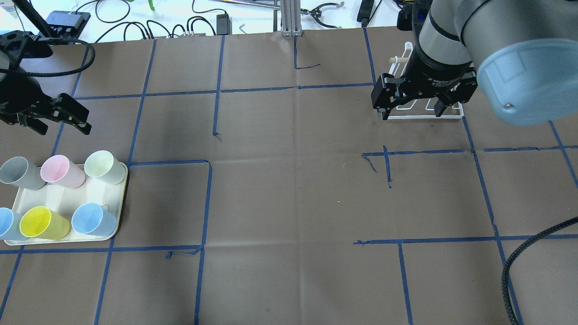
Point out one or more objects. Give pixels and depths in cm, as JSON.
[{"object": "grey cup", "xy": [16, 170], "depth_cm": 85.9}, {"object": "black power adapter", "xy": [223, 21], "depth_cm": 121.6}, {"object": "cream plastic tray", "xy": [91, 211], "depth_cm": 80.2}, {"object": "pink cup", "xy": [57, 169], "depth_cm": 86.4}, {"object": "yellow cup", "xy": [40, 222], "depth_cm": 80.7}, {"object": "metal grabber tool", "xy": [316, 12], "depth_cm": 121.0}]
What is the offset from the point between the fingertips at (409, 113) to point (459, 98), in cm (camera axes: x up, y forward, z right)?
1.5, -5.5, 5.8
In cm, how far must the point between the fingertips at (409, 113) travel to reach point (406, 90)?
9.6
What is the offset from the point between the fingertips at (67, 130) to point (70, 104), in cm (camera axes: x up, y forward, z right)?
3.6, -8.4, 6.5
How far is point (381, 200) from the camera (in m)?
0.822
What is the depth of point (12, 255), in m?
0.808
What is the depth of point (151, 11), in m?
1.283
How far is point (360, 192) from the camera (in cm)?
83.1
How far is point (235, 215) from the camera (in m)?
0.826
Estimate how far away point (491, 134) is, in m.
0.879
